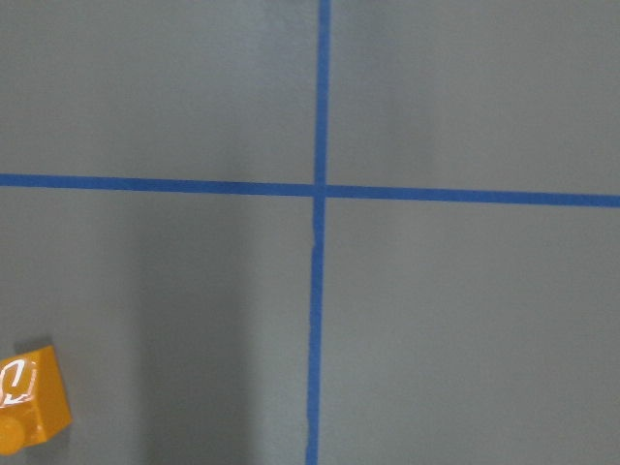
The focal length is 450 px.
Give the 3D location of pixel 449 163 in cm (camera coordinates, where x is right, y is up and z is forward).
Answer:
(11.6, 5.7, 37.4)

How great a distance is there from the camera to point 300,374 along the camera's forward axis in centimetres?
36.8

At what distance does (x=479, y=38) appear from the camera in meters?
0.38

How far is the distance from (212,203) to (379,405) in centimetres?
21.5

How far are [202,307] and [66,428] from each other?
148 mm

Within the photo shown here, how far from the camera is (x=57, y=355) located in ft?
1.20

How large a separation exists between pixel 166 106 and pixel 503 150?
0.933 feet

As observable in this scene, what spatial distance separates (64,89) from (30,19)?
0.07 m

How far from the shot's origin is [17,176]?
0.37m

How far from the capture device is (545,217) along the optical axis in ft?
1.23

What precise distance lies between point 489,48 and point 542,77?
0.05 m

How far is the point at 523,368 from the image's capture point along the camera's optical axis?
0.37 metres

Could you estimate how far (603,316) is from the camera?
0.37m

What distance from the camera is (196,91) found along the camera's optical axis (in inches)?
14.77

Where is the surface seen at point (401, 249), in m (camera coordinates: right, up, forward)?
(0.075, -0.015, 0.372)

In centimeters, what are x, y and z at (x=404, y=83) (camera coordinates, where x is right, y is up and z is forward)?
(7.8, 12.4, 37.6)

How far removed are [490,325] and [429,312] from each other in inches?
2.03

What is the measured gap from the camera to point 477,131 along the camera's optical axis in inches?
14.77
